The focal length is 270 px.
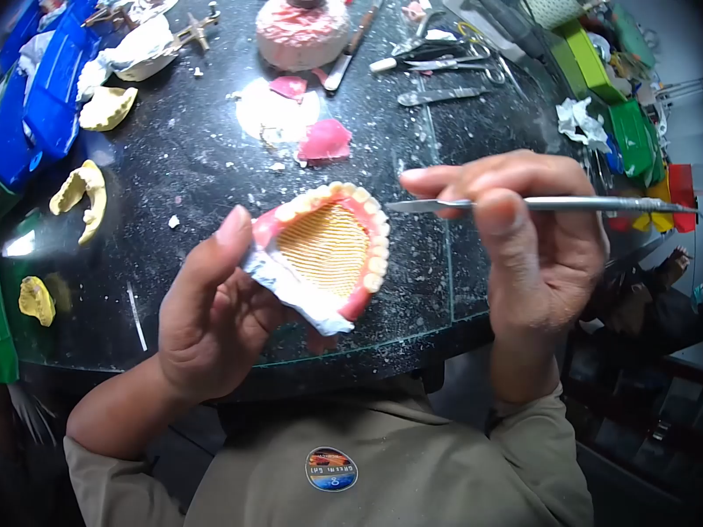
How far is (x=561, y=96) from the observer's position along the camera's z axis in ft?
0.837

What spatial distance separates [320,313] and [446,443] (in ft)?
0.719

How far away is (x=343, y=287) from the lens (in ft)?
0.403

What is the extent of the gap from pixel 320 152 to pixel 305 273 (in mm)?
104

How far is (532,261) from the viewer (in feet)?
0.284

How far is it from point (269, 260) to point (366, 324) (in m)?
0.123

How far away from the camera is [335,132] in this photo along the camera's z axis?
0.184 metres

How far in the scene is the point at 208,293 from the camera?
0.310 ft

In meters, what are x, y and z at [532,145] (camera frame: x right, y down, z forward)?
(0.214, -0.138, 0.243)

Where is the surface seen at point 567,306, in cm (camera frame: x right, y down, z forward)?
(9.7, 2.0, 9.2)

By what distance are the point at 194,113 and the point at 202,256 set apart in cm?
15.6

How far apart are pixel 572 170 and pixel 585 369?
6.723 feet

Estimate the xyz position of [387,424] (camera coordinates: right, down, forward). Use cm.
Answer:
(4.2, 18.7, 27.3)

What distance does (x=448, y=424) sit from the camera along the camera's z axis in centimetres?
26.4

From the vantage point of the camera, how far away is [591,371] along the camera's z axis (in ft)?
3.780

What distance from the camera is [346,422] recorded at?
10.25 inches

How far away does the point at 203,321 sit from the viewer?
10.0 centimetres
